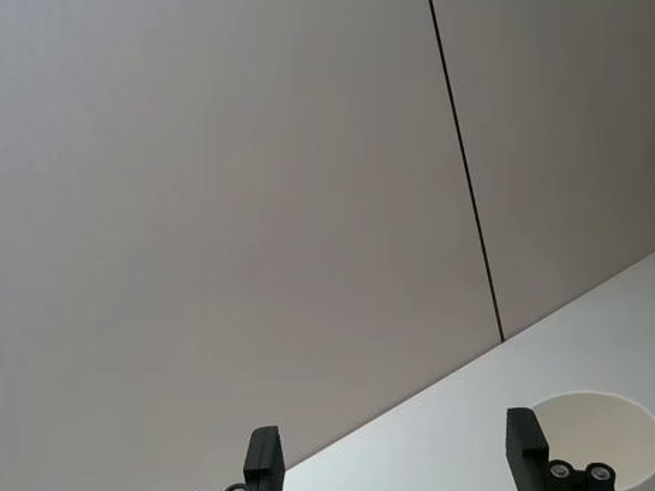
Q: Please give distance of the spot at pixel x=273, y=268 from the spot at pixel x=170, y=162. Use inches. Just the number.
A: 5.4
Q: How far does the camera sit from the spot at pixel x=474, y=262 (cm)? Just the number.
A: 64.9
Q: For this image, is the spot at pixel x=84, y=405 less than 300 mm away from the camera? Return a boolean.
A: false
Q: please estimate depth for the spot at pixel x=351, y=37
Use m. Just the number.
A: 0.525
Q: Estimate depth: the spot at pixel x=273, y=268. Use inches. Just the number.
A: 21.3
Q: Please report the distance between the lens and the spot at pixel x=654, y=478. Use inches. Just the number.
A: 11.2
